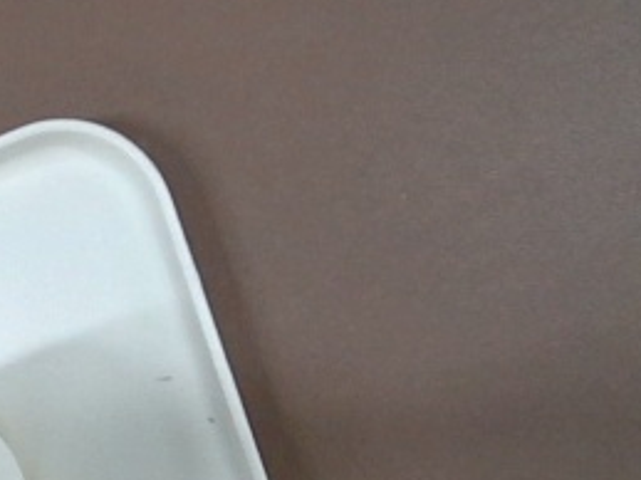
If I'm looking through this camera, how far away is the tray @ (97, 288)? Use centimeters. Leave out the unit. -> 26.6
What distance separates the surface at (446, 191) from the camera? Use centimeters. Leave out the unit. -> 26.7
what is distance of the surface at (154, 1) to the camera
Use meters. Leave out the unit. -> 0.273
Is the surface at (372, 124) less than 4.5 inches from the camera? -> no
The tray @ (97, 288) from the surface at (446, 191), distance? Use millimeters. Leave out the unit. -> 99
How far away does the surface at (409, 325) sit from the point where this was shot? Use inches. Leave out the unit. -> 10.5
